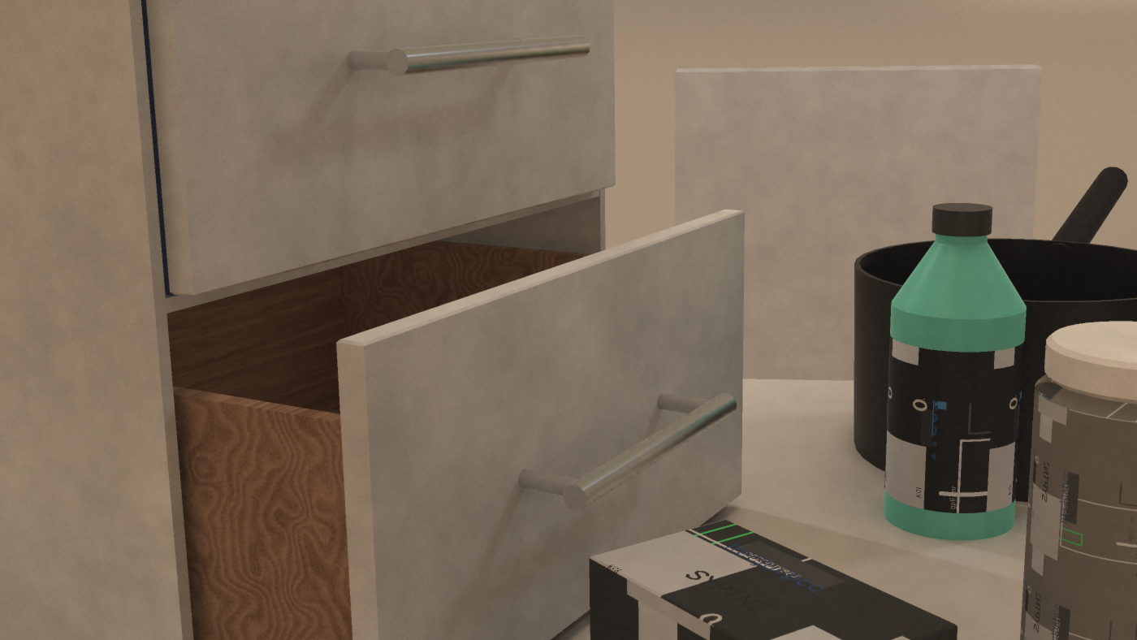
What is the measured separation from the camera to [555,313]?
0.601 meters

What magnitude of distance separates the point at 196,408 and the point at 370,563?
9.3 centimetres

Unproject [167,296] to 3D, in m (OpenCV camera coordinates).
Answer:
(-0.149, -0.009, 0.535)

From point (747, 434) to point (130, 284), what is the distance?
0.495m

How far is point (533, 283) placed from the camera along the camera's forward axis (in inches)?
23.01

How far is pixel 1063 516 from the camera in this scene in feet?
1.740

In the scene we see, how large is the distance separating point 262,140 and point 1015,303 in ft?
1.299

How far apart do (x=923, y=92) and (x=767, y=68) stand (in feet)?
0.729

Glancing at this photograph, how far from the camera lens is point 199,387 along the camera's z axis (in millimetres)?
803

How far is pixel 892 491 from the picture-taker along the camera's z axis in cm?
76.7

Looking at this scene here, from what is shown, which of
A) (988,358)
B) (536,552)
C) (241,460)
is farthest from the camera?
(988,358)

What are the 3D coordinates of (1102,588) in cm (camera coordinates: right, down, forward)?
(19.5, 9.8, 52.3)

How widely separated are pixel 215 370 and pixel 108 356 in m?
0.271

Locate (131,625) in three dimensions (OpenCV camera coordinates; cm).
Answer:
(-17.3, 12.1, 56.9)

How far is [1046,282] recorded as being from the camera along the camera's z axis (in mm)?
956

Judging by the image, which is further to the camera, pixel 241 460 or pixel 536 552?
pixel 536 552

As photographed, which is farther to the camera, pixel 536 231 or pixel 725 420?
pixel 536 231

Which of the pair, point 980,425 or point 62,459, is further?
point 980,425

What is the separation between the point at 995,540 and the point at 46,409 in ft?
1.546

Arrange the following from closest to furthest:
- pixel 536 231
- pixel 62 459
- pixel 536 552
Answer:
pixel 62 459 < pixel 536 552 < pixel 536 231

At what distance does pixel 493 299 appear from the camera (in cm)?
55.8

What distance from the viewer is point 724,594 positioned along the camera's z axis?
52.8 centimetres

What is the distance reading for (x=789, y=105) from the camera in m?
2.071
